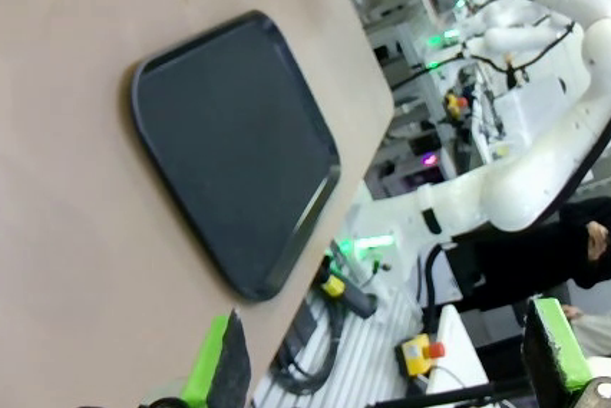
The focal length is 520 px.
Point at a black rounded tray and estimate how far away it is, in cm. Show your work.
Pixel: (234, 147)
Opposite edges: (188, 40), (297, 260)
Size in the image = √((297 − 188)² + (260 − 40)²) = 246 px
True size ≈ 26.6 cm
Distance = focal length × true size ÷ size in the image = 520 × 26.6 ÷ 246 = 56.2 cm
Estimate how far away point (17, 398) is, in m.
0.247
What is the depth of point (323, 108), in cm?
79.7
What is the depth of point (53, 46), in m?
0.364
